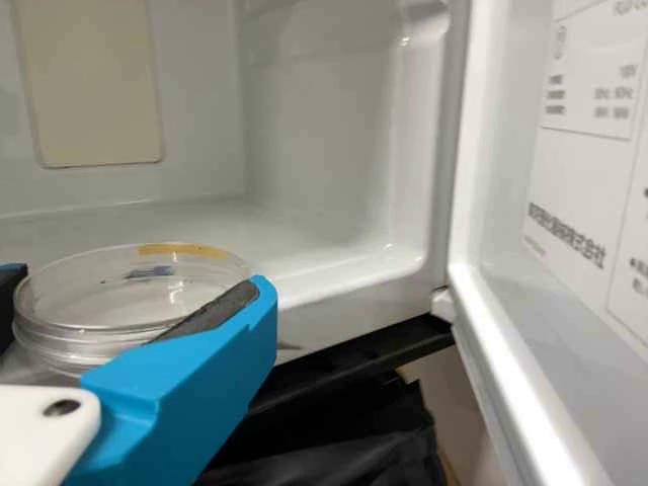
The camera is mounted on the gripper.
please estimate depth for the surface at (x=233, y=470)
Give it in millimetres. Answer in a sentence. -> It's 225 mm away.
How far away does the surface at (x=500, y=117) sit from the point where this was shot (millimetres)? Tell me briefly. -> 218 mm, roughly.
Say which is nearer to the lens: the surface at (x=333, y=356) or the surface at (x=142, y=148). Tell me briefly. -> Looks like the surface at (x=333, y=356).
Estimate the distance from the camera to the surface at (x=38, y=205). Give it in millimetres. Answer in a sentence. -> I'd estimate 357 mm.
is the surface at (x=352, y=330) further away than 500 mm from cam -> No
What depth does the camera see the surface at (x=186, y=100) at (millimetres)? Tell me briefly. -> Roughly 379 mm.
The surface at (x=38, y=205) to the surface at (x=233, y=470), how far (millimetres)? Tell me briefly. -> approx 262 mm
